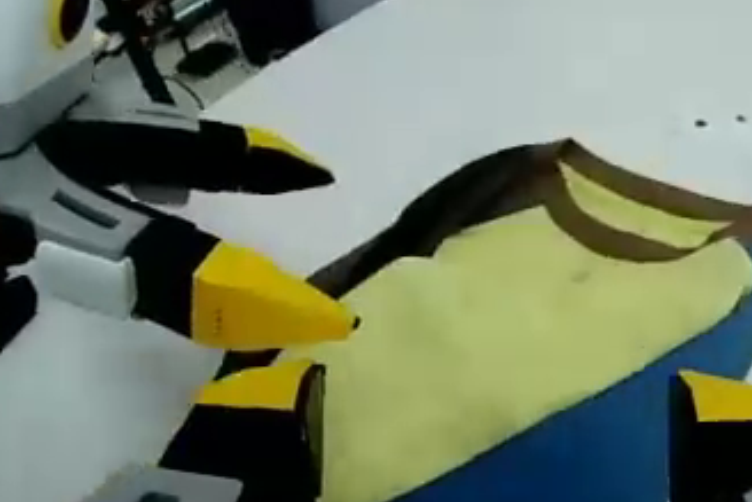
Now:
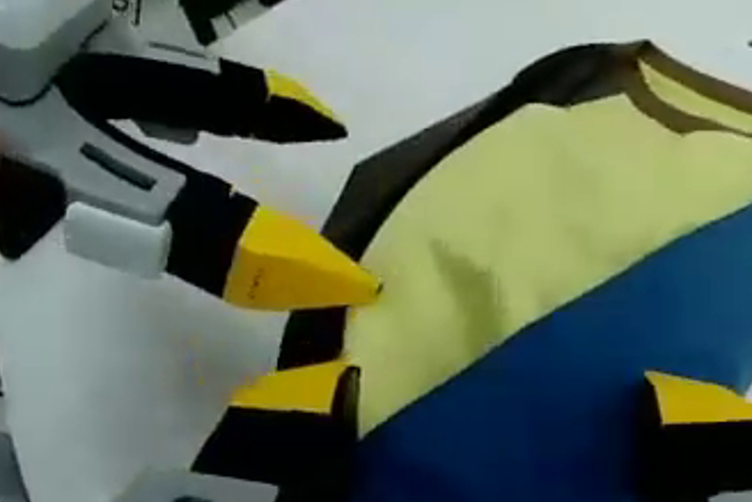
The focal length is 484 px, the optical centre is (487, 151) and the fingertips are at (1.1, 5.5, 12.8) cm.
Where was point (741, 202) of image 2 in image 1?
[659, 352]
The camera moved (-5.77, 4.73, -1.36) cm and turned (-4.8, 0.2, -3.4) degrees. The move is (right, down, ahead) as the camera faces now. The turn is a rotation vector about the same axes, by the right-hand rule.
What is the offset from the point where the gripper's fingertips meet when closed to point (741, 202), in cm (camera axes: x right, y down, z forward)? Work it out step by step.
In image 1: (659, 352)
Lens distortion: too large to triangulate
Estimated depth ≈ 18.3 cm
Right of the camera ≈ 10.7 cm
Down from the camera ≈ 2.2 cm
From the fingertips = (right, down, depth) - fingertips = (10.7, 2.2, 18.3) - (1.1, 5.5, 12.8) = (9.6, -3.3, 5.5) cm
If I closed now, would that point be between the fingertips? no
